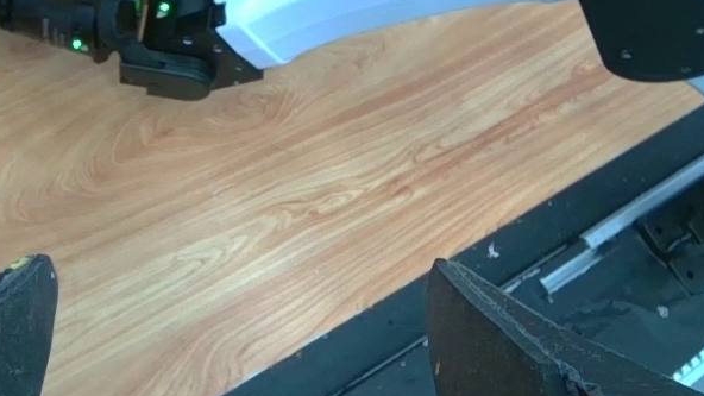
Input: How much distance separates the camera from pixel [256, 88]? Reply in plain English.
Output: The camera is 55.6cm from pixel [256, 88].
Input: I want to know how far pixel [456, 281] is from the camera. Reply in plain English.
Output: It's about 13.5cm away.
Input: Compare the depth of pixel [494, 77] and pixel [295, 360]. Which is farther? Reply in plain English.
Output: Pixel [494, 77] is the more distant one.
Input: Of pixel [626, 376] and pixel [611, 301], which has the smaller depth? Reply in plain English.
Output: That would be pixel [626, 376].
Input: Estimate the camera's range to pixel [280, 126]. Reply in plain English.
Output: Roughly 55.4cm from the viewpoint.
